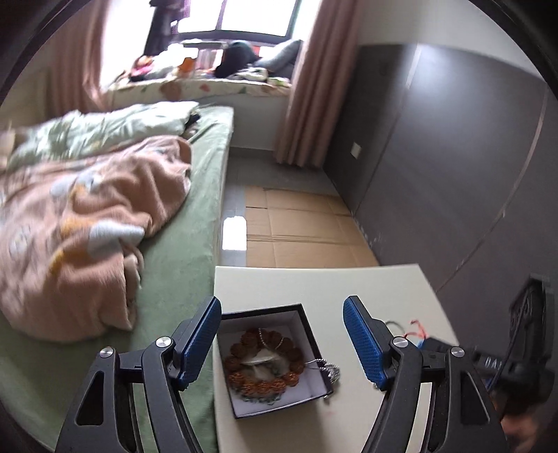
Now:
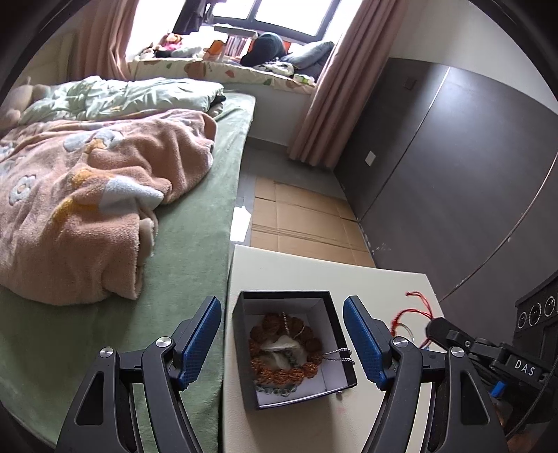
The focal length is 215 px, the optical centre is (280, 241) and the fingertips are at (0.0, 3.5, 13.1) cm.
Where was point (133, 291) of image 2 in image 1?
[127, 323]
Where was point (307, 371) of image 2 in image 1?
[288, 381]
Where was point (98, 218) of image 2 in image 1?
[88, 263]
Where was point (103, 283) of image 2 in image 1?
[101, 319]
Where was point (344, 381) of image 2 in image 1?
[324, 388]
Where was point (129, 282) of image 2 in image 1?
[123, 316]
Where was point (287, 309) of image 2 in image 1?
[266, 324]
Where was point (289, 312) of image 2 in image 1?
[267, 326]
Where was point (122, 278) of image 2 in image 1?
[116, 313]
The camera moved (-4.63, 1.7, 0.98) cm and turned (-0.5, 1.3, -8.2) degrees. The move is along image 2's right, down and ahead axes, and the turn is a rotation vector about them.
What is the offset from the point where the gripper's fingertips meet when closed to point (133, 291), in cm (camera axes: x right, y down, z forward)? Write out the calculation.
Same point in image 1: (127, 323)
Lens distortion: too large to triangulate
Estimated depth ≈ 19.1 cm
Right of the camera ≈ -16.2 cm
Down from the camera ≈ 5.5 cm
Offset = (right, down, depth) - fingertips = (-16.2, 5.5, 19.1) - (0.0, 3.5, 13.1) = (-16.2, 2.0, 6.0) cm
Between the fingers? no
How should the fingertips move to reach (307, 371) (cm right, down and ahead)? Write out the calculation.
Same point in image 1: (288, 381)
Lens distortion: too large to triangulate
Estimated depth ≈ 19.8 cm
Right of the camera ≈ 2.8 cm
Down from the camera ≈ 13.9 cm
Offset = (right, down, depth) - fingertips = (2.8, 13.9, 19.8) - (0.0, 3.5, 13.1) = (2.8, 10.4, 6.7) cm
Between the fingers? no
